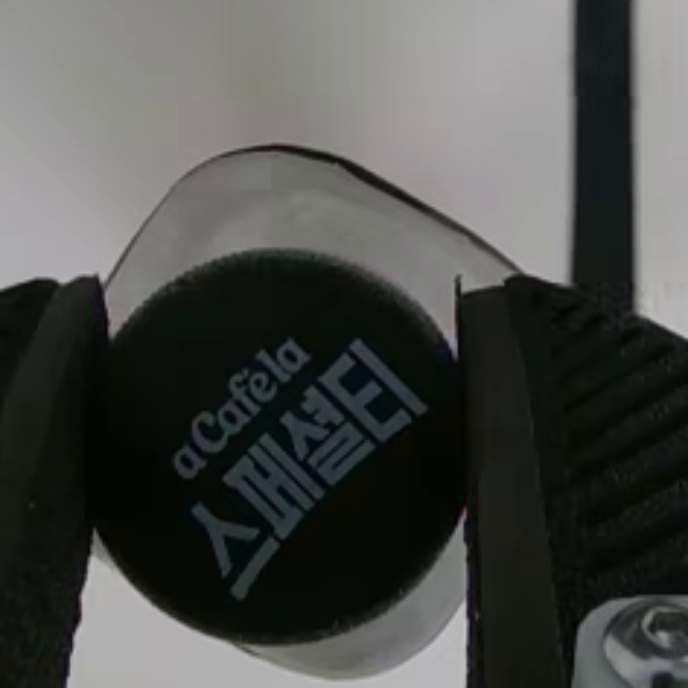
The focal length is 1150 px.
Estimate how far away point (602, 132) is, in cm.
33.3
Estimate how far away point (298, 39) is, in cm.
33.6
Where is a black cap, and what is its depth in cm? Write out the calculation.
Pixel: (278, 427)
Endpoints: (263, 251), (287, 644)
Span in the image = √((287 − 263)² + (644 − 251)²) = 394 px
Actual span ≈ 3.7 cm
Depth = focal length × actual span ÷ span in the image = 1150 × 3.7 ÷ 394 = 10.8 cm
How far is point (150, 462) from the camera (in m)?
0.109
